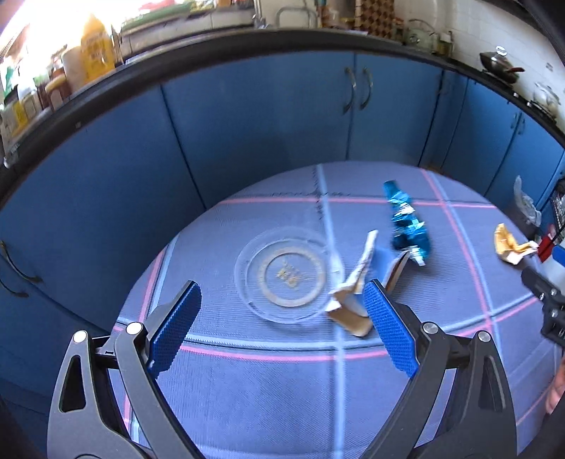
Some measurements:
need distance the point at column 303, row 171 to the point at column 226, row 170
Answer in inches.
5 inches

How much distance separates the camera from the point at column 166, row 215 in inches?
12 inches

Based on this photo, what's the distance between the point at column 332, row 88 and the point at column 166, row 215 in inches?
15 inches

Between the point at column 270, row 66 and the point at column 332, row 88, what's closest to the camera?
the point at column 270, row 66

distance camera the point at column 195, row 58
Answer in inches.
8 inches

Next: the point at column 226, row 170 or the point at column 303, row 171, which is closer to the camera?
the point at column 303, row 171

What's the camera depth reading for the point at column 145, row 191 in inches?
10 inches

